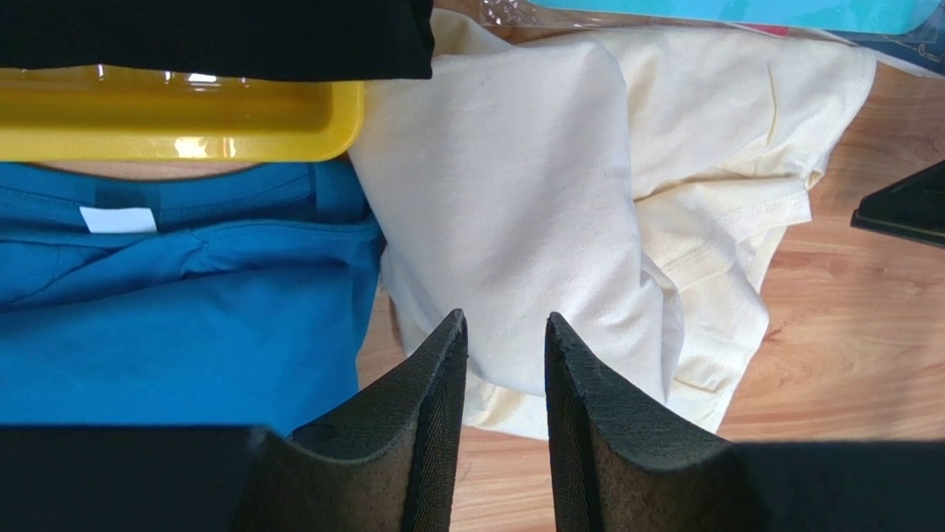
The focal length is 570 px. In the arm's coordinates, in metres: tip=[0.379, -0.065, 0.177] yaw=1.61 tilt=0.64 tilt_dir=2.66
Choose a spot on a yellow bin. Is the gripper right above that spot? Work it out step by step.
Yellow bin: at (94, 113)
Going straight down, the gripper lands at: (418, 215)
Error right in the picture ≈ -0.113 m
Error up in the picture ≈ 0.045 m
Picture right, in the arm's axes = (cos(yaw), sin(yaw)) = (cos(1.61), sin(1.61)) = (-0.039, 0.999)
Picture up, in the arm's axes = (-sin(yaw), cos(yaw)) = (-0.999, -0.039)
Move = error right × picture right + error up × picture up = -0.113 × (-0.039, 0.999) + 0.045 × (-0.999, -0.039) = (-0.041, -0.115) m
New position = tip + move = (0.379, -0.065) + (-0.041, -0.115) = (0.338, -0.180) m
Length of the move = √((-0.041)² + (-0.115)²) = 0.122 m
Lined up (within 0.02 m)? 0.122 ≥ 0.02, so no
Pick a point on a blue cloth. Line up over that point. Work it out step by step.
Blue cloth: at (184, 325)
Going straight down, the gripper lands at: (418, 215)
Error right in the picture ≈ -0.102 m
Error up in the picture ≈ -0.051 m
Picture right, in the arm's axes = (cos(yaw), sin(yaw)) = (cos(1.61), sin(1.61)) = (-0.039, 0.999)
Picture up, in the arm's axes = (-sin(yaw), cos(yaw)) = (-0.999, -0.039)
Move = error right × picture right + error up × picture up = -0.102 × (-0.039, 0.999) + (-0.051) × (-0.999, -0.039) = (0.055, -0.100) m
New position = tip + move = (0.379, -0.065) + (0.055, -0.100) = (0.434, -0.165) m
Length of the move = √(0.055² + (-0.100)²) = 0.114 m
Lined up before the move (within 0.02 m)? 0.114 ≥ 0.02, so no
